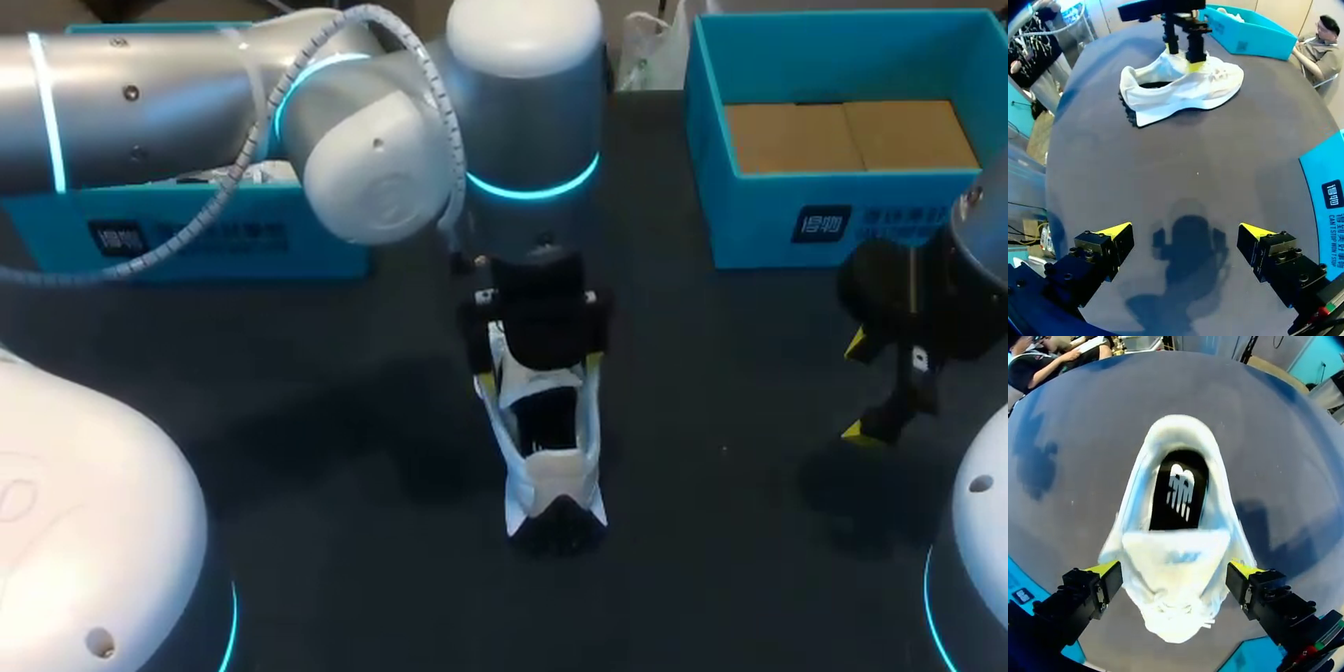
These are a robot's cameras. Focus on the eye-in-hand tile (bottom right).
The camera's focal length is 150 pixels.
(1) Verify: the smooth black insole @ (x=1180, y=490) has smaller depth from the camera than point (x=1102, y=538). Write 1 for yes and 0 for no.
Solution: 1
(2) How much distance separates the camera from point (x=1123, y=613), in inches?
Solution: 8.0
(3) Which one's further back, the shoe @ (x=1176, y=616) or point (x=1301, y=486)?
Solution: point (x=1301, y=486)
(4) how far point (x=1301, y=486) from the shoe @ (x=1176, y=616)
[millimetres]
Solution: 286
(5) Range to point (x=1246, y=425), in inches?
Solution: 8.1
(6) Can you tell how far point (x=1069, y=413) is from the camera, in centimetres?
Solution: 21.8
